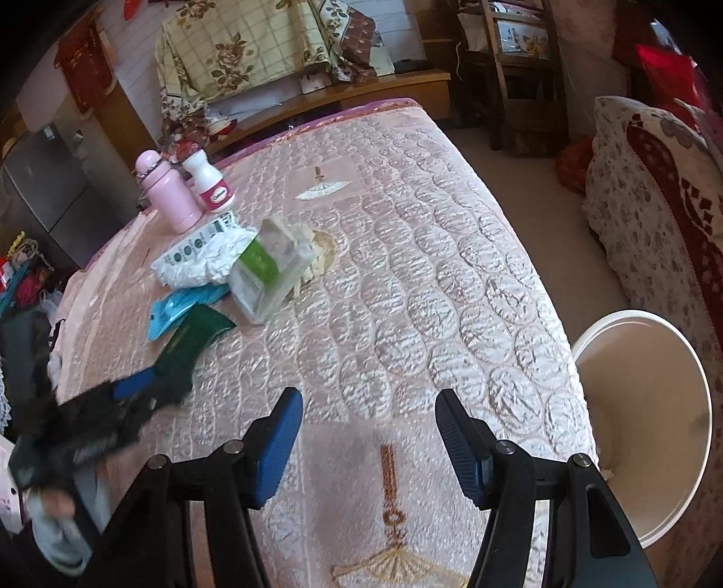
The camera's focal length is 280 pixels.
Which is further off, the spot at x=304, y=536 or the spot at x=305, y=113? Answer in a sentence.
When the spot at x=304, y=536 and the spot at x=305, y=113 are compared by camera distance, the farther is the spot at x=305, y=113.
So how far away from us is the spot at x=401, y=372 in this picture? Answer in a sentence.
The spot at x=401, y=372 is at a depth of 16.7 cm.
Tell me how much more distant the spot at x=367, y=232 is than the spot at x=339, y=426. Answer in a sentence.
From the viewpoint, the spot at x=367, y=232 is farther than the spot at x=339, y=426 by approximately 9.1 cm.
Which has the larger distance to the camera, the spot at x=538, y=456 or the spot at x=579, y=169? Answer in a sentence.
For the spot at x=538, y=456 versus the spot at x=579, y=169, the deeper object is the spot at x=579, y=169.
